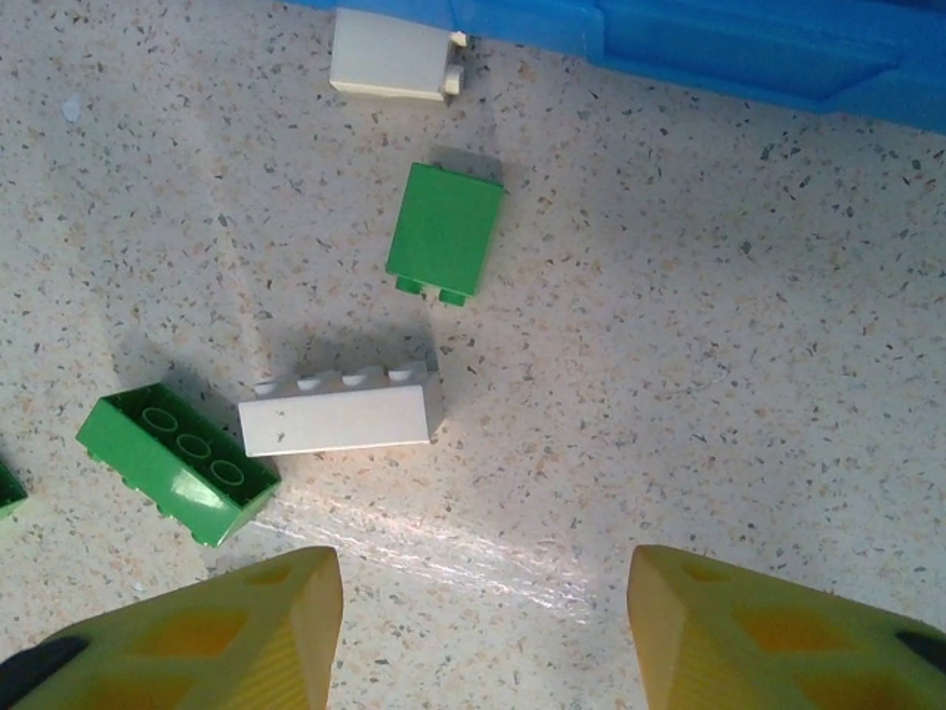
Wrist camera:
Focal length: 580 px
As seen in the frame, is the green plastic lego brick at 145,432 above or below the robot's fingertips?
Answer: Above
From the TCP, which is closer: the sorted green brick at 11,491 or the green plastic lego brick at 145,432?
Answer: The green plastic lego brick
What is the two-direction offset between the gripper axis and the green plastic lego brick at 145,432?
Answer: Left 11.6 cm / down 3.8 cm
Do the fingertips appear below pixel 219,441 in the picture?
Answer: Yes
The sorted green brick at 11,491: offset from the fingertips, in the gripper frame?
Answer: Left 19.5 cm / down 8.2 cm / forward 12.0 cm
